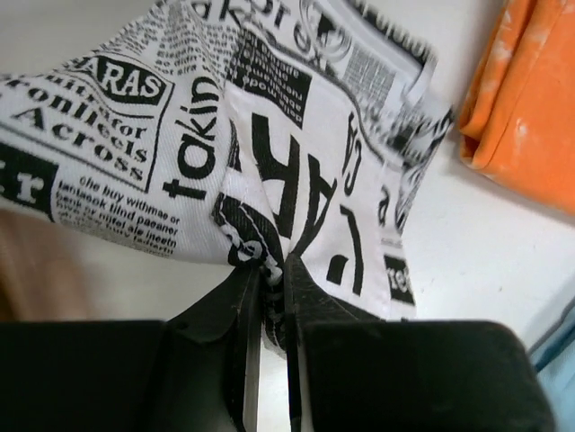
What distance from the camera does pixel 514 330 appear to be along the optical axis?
0.34 m

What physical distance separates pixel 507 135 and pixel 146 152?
283mm

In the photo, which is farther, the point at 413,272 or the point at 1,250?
the point at 413,272

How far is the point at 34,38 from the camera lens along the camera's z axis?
0.24 metres

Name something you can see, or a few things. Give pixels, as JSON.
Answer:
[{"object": "cloth", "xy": [270, 135]}]

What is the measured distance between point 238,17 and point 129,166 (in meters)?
0.13

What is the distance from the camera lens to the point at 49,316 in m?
0.25

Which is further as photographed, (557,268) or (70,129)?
(557,268)

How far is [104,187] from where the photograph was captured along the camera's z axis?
118 mm

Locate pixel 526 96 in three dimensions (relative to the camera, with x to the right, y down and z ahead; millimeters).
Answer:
(193, -101, 284)

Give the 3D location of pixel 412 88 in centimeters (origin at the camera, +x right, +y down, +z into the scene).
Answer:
(9.9, -10.6, 28.0)

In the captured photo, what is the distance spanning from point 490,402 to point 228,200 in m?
0.11

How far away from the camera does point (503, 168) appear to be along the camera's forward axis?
0.960 feet

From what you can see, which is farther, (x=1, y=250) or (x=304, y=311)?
(x=1, y=250)

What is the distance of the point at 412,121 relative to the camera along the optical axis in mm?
281

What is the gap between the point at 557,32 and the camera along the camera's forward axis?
28.0 cm

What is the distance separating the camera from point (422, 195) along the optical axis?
12.19 inches
